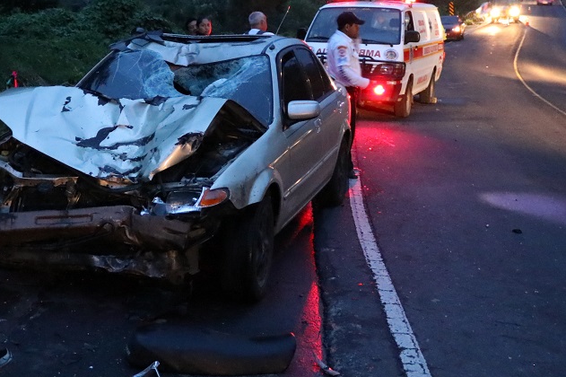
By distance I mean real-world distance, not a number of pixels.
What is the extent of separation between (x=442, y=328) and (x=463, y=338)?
7.6 inches

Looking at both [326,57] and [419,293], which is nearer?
[419,293]

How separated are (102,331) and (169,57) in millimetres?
2785

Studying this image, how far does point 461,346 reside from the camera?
5.38 meters

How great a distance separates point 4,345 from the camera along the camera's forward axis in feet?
16.1

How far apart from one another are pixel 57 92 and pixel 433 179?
5433mm

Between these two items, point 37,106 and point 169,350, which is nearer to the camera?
point 169,350

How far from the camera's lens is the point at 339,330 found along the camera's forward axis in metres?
5.52

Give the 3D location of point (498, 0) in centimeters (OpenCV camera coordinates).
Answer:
(1685, -1486, 6824)

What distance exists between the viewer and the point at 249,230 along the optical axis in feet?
18.2

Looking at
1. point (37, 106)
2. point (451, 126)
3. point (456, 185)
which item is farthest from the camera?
point (451, 126)

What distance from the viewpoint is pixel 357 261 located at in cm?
699

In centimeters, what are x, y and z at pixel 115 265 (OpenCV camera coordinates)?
(-104, 48, 521)

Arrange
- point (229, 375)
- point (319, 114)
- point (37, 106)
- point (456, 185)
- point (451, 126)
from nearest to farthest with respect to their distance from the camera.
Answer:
point (229, 375) < point (37, 106) < point (319, 114) < point (456, 185) < point (451, 126)

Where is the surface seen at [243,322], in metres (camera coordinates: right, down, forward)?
(-0.26, 0.86, 5.49)

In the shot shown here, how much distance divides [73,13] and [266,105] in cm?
1630

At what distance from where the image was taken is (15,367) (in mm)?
4624

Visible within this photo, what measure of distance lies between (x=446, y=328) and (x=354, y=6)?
1013 centimetres

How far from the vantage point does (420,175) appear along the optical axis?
10552mm

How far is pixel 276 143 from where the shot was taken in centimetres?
617

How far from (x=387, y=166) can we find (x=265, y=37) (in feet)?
12.9

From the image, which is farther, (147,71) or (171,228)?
(147,71)

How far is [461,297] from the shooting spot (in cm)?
627
